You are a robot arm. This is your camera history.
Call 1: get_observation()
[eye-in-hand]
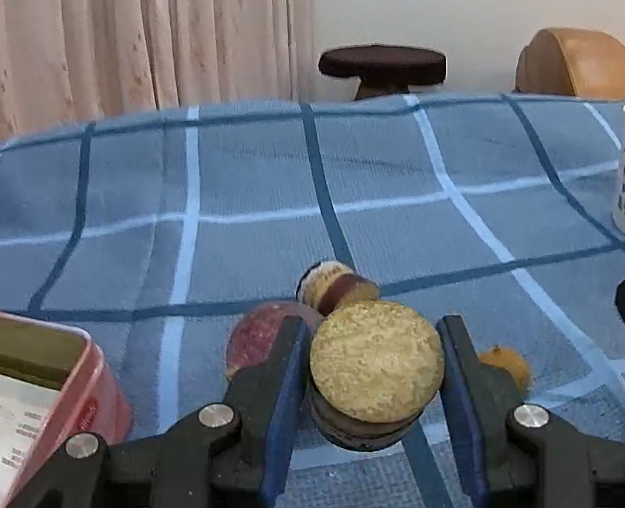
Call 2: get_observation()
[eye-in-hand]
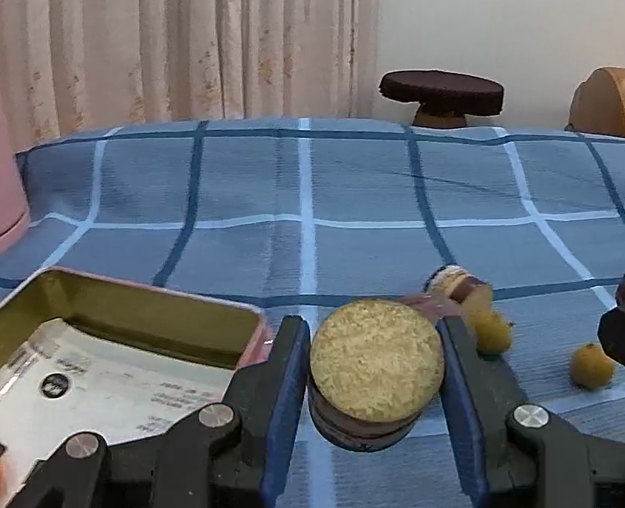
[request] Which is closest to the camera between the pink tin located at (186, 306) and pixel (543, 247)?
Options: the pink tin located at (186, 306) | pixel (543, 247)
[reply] the pink tin located at (186, 306)
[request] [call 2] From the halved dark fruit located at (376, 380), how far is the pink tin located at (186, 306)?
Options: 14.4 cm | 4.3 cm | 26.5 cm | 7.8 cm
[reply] 14.4 cm
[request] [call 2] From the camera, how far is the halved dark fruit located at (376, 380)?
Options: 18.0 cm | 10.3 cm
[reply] 10.3 cm
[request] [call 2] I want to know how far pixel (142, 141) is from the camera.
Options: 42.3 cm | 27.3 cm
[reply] 42.3 cm
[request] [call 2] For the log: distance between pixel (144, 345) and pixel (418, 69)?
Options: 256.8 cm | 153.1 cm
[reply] 256.8 cm
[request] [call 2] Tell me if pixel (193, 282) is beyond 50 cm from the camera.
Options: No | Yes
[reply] No
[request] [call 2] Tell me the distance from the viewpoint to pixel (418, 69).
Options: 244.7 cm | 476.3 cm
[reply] 244.7 cm
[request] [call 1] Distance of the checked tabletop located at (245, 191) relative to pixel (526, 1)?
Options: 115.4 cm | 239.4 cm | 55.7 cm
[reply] 239.4 cm
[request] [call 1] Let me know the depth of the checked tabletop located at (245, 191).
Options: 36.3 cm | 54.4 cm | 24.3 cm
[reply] 36.3 cm
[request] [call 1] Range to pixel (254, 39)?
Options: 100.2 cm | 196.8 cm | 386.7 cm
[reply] 196.8 cm
